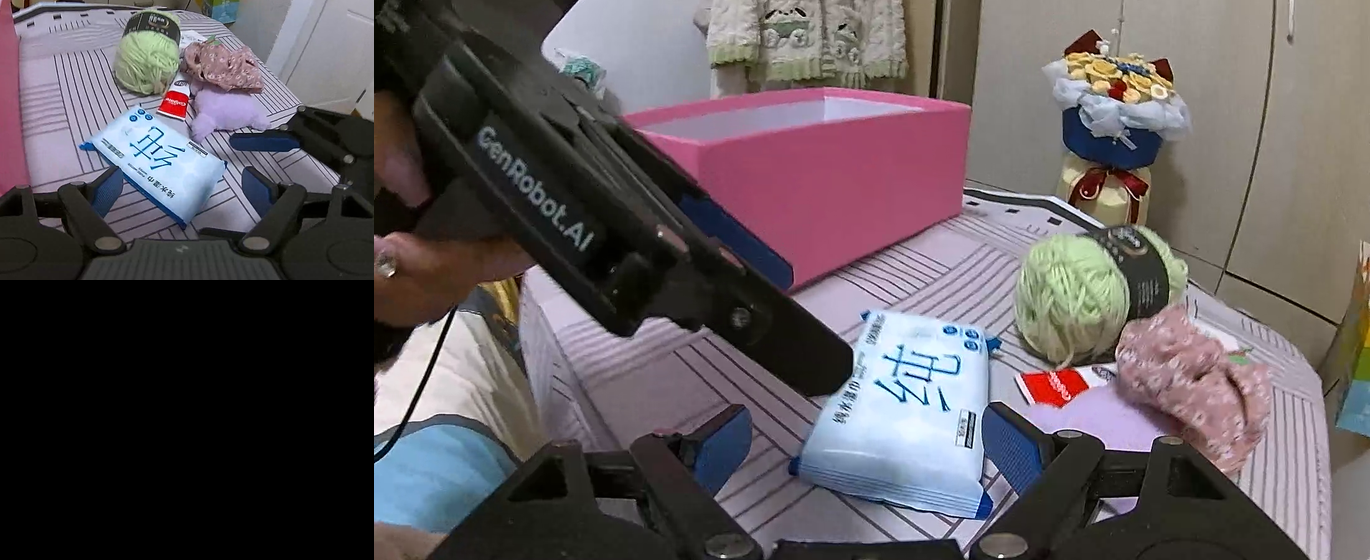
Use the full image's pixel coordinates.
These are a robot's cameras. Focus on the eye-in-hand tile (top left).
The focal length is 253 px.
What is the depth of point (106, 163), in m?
0.231
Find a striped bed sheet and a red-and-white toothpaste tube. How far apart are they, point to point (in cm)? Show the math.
Striped bed sheet: pixel (59, 79), depth ≈ 29.4 cm
Red-and-white toothpaste tube: pixel (176, 101), depth ≈ 30.1 cm
Gap across the image ≈ 15.2 cm
Depth gap = 30.1 - 29.4 = 0.7 cm
Distance = √(gap across the image² + depth gap²) = √(15.2² + 0.7²) = 15.2 cm
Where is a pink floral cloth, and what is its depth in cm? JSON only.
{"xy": [225, 65], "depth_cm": 26.8}
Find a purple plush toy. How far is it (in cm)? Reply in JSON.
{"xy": [225, 115], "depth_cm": 27.1}
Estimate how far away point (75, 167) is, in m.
0.219
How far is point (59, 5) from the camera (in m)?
0.443
